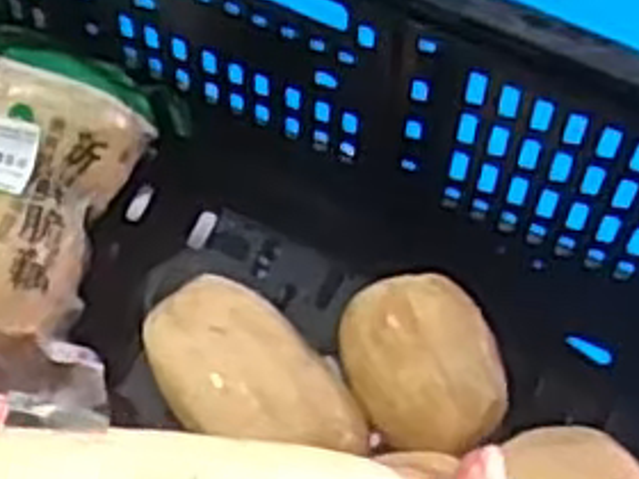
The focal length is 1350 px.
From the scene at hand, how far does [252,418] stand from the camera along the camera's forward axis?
65.8 centimetres

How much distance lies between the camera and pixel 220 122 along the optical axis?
74.2cm

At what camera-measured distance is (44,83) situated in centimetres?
70.8

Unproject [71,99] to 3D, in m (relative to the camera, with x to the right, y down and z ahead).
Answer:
(-0.131, -0.074, 0.708)

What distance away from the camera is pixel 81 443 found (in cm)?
37.1

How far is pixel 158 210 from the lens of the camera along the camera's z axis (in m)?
0.771

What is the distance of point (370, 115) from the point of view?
0.686 meters

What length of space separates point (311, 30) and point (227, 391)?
0.588 ft

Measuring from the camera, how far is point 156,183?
0.766 meters

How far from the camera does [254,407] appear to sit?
2.161 ft

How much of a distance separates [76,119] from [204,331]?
132mm

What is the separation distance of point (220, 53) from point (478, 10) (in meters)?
0.175

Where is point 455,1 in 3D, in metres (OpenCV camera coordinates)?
(0.055, -0.097, 0.561)

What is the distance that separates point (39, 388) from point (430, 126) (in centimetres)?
24.5

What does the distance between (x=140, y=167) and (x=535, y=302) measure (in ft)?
0.761

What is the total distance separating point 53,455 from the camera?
36.4 centimetres

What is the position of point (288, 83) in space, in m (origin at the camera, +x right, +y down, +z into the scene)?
(-0.016, -0.079, 0.685)
